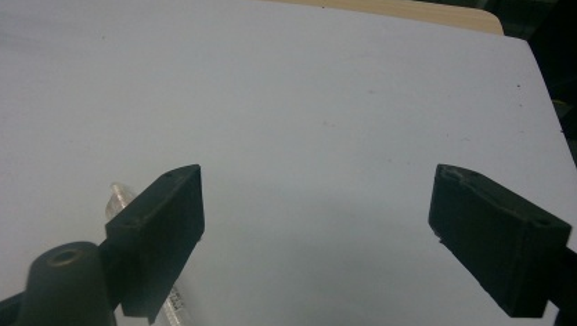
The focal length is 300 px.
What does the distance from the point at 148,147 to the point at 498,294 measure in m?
0.203

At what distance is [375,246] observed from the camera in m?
0.166

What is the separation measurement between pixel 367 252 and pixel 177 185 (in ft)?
0.388

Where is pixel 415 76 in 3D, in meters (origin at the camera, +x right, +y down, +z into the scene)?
(0.108, -0.073, 0.254)

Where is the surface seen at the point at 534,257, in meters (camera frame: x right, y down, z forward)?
(0.053, 0.021, 0.065)

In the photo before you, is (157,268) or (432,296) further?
(432,296)

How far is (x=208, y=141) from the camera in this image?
209mm

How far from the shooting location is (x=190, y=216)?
8.6cm

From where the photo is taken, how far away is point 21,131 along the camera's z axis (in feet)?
0.697

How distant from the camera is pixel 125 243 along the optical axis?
0.206 ft

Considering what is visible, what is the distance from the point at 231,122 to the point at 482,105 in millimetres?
195

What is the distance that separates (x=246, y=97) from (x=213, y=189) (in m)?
0.087

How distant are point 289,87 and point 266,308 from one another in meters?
0.166

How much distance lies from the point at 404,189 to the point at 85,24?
339 millimetres

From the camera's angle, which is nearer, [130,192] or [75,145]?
[130,192]

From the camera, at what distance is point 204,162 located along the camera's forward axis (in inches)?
7.83

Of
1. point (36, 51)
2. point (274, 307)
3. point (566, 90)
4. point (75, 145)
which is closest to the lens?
point (274, 307)

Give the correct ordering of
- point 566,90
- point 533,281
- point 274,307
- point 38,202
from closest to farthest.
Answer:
point 533,281, point 274,307, point 38,202, point 566,90

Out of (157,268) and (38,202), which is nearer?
(157,268)

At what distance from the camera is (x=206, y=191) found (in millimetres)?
185

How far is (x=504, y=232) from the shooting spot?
70mm

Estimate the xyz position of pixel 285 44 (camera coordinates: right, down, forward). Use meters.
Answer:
(-0.003, -0.110, 0.280)

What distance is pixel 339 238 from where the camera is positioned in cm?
16.8
